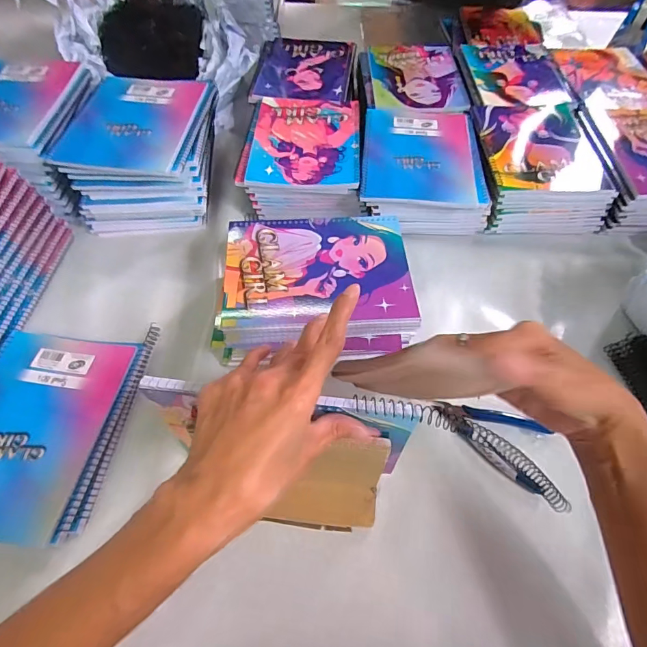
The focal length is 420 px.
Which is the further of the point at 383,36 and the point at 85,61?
the point at 383,36

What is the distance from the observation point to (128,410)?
436 millimetres

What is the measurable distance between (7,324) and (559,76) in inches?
35.25

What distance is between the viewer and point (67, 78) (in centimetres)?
62.6

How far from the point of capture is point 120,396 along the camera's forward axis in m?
0.430

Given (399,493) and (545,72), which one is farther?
(545,72)

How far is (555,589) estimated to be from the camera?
360 mm

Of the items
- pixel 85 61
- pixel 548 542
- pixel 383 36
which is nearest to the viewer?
pixel 548 542

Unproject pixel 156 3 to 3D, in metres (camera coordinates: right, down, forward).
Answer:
(-0.280, -0.537, 0.700)

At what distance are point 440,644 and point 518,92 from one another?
2.470 ft

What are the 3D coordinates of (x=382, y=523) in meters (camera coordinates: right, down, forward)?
(0.055, 0.184, 0.384)

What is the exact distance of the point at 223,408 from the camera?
24.4cm

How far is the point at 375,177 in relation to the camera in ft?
1.785

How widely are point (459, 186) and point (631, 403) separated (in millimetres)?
352

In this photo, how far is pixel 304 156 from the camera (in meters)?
0.568

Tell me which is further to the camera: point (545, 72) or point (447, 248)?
point (545, 72)

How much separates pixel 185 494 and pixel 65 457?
0.238 meters

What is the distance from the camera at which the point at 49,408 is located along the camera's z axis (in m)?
0.423

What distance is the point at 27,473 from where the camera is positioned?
383 mm

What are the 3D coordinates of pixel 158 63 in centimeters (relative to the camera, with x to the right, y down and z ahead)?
(-26.5, -41.6, 66.8)

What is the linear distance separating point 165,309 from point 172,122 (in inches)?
9.88

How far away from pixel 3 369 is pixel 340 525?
38.5 cm

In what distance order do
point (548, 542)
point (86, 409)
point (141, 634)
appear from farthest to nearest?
point (86, 409), point (548, 542), point (141, 634)
